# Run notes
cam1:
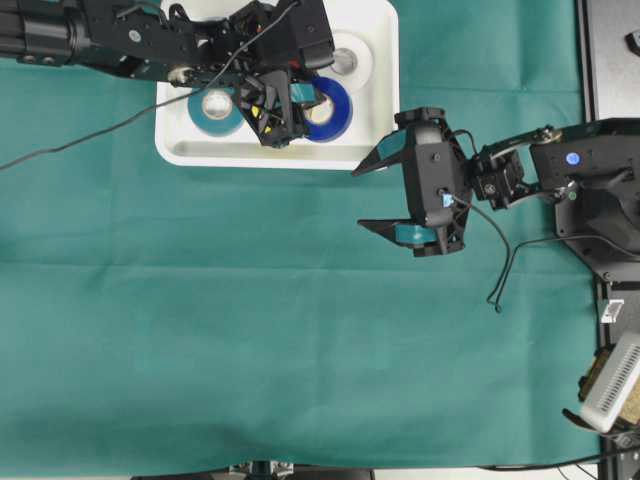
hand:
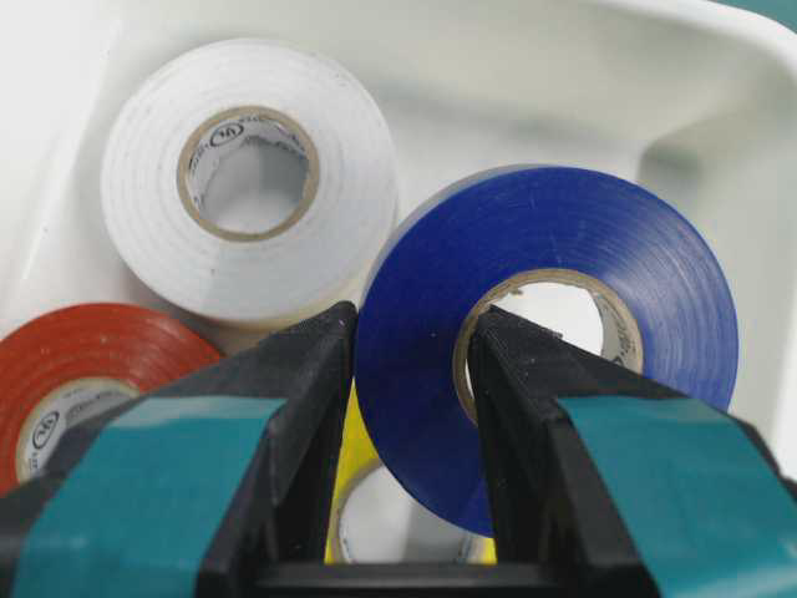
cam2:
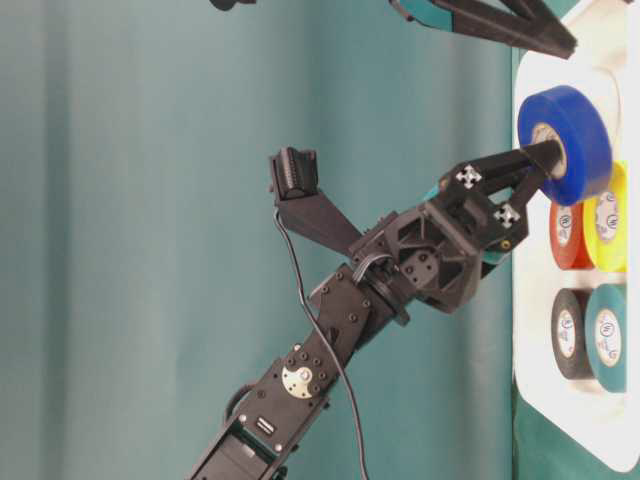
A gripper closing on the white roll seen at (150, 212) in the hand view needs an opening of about 3.0 inches.
